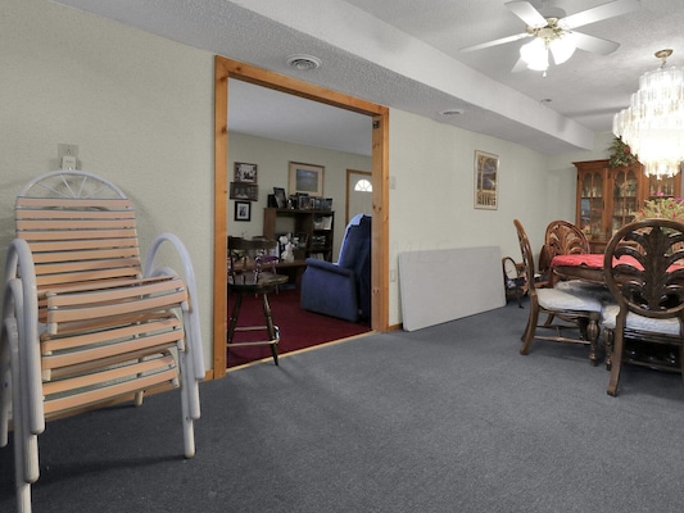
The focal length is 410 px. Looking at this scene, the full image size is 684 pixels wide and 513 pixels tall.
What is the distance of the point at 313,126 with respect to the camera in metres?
5.55

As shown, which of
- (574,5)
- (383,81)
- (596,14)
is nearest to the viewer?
(596,14)

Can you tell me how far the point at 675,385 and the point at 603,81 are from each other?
2634 millimetres

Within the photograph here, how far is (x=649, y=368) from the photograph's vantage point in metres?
2.61

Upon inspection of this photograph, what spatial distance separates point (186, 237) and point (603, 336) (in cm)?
267

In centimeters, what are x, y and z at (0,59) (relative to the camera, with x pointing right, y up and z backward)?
(-153, 89, -196)

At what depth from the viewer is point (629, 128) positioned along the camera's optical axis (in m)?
3.20

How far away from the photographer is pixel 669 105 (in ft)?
9.53

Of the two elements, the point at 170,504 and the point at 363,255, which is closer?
the point at 170,504

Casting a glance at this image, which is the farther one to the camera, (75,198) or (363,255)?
(363,255)

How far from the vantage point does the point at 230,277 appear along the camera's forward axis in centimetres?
315

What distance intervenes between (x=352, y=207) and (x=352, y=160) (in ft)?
2.76

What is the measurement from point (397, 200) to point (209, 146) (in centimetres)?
176

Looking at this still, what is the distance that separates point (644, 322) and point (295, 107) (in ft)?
12.7

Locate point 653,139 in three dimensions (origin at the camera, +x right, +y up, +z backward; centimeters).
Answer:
(244, 92, -306)

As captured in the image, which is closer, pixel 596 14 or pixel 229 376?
pixel 596 14

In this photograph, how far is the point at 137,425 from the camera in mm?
2034

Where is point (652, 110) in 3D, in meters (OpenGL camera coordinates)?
(2.36, 1.11, -2.98)

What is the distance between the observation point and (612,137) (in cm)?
515

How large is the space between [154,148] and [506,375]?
2519 millimetres

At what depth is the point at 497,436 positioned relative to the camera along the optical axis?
185 centimetres

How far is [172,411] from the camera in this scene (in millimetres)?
2180

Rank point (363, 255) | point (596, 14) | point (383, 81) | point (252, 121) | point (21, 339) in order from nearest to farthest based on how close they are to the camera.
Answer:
point (21, 339)
point (596, 14)
point (383, 81)
point (363, 255)
point (252, 121)
